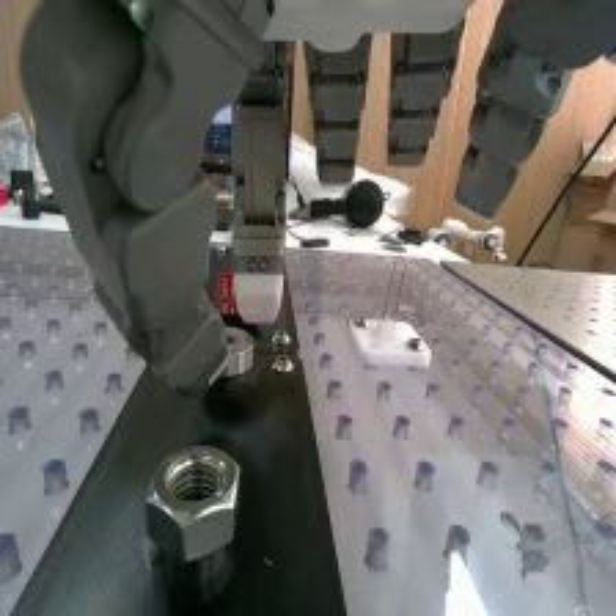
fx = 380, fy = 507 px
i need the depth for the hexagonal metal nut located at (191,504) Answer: about 3.0 inches
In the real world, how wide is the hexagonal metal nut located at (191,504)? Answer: about 0.7 inches
